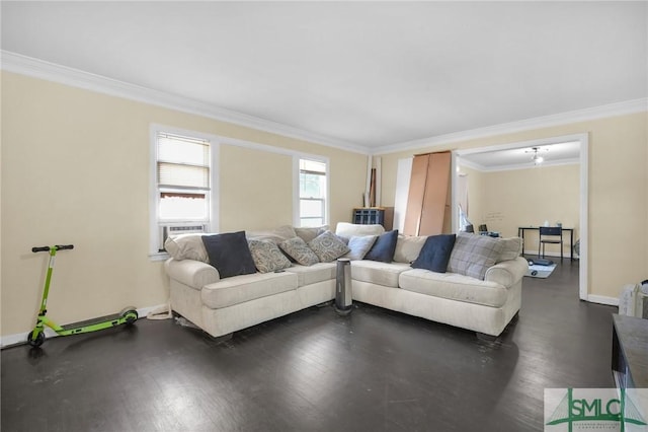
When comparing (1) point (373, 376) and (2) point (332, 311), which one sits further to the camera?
(2) point (332, 311)

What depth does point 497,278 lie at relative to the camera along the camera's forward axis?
2.84m

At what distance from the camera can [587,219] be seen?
13.3 feet

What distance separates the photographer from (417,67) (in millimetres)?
2854

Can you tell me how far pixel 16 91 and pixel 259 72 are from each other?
2.22 m

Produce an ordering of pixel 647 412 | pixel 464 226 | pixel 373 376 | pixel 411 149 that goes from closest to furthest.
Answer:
pixel 647 412 → pixel 373 376 → pixel 411 149 → pixel 464 226

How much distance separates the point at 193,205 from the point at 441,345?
3334 millimetres

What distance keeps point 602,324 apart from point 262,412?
3.64m

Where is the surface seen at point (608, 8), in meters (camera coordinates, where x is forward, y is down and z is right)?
(2.04, -1.43, 1.96)

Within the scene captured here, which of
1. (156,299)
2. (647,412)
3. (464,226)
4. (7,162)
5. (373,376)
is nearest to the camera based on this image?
(647,412)

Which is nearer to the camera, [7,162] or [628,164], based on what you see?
[7,162]

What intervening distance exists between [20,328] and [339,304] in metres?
3.11

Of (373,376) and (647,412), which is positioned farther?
(373,376)

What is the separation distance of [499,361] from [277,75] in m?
3.27

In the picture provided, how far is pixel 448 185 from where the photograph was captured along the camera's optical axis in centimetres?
535

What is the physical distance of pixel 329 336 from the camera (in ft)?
9.46

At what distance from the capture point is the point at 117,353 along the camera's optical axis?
2.54m

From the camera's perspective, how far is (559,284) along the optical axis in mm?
4910

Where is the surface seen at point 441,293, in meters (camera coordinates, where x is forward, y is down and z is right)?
(3.04, 0.80, 1.21)

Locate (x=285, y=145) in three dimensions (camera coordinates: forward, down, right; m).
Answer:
(4.93, -1.17, -0.65)

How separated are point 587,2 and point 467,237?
2.24 metres

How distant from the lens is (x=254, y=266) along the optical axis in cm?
340

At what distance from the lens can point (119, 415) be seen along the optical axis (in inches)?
69.3
